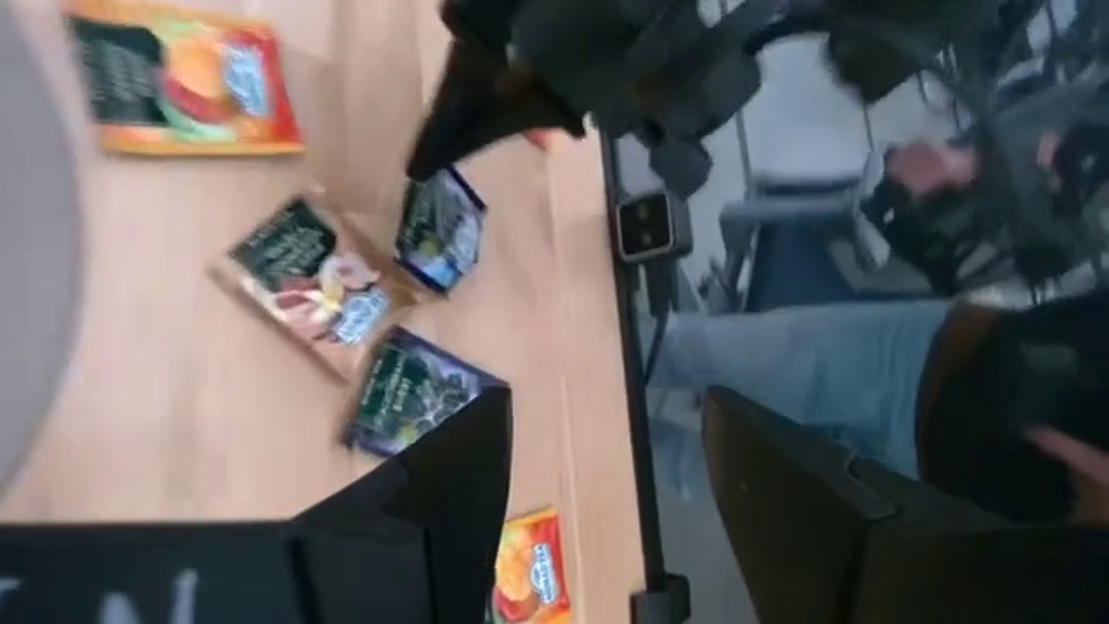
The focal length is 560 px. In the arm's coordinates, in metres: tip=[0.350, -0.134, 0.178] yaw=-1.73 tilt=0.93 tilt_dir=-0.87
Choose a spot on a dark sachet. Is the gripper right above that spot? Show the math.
Dark sachet: pixel (444, 207)
Where the gripper would land: (304, 459)
Gap right in the image ≈ 0.044 m
Gap up in the image ≈ 0.126 m
Image right, in the arm's axes = (cos(yaw), sin(yaw)) = (cos(-1.73), sin(-1.73)) = (-0.159, -0.987)
Image up, in the arm's axes = (-sin(yaw), cos(yaw)) = (0.987, -0.159)
Move = gap right · image right + gap up · image up = 0.044 · (-0.159, -0.987) + 0.126 · (0.987, -0.159) = (0.117, -0.063) m
New position = tip + move = (0.350, -0.134) + (0.117, -0.063) = (0.467, -0.197) m
Distance to move = √(0.117² + (-0.063)²) = 0.133 m
Lined up (within 0.02 m)? 0.133 ≥ 0.02, so no
